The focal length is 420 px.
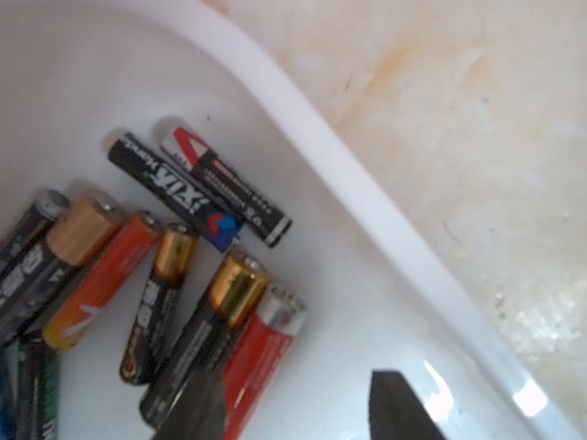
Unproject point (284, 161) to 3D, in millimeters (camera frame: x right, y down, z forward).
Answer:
(-3, -16, 122)

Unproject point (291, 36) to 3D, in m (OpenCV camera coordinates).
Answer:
(0.000, -0.051, 0.118)

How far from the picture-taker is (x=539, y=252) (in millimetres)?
124

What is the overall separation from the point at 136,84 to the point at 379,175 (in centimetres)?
7.6

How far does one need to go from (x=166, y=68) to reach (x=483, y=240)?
4.09 inches

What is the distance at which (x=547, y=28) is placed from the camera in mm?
114

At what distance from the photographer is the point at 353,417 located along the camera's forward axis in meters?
0.132

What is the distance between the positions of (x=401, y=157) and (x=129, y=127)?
8.0 cm

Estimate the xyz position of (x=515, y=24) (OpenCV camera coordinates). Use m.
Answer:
(0.063, -0.052, 0.114)

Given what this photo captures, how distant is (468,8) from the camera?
4.50 inches

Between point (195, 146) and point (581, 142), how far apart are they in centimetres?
11.0

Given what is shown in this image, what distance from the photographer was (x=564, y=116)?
0.118 m

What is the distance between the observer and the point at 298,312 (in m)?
0.123

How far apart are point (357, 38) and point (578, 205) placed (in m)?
0.077

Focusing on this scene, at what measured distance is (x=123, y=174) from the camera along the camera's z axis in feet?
0.403

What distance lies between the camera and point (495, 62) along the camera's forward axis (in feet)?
0.382

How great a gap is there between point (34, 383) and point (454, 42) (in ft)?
0.496

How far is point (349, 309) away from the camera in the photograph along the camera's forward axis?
127 mm
